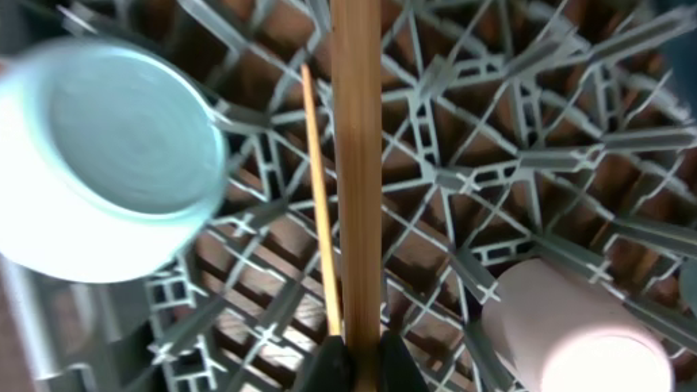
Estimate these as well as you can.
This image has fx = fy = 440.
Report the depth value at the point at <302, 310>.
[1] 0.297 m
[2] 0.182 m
[1] 0.297 m
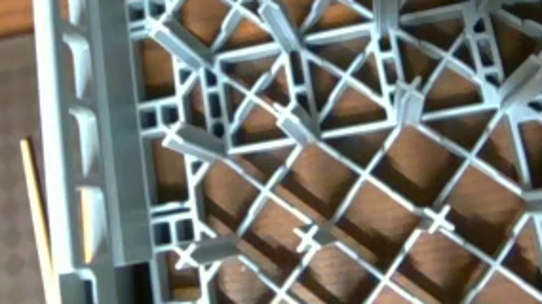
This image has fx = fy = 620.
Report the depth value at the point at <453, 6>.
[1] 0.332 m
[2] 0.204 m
[1] 0.332 m
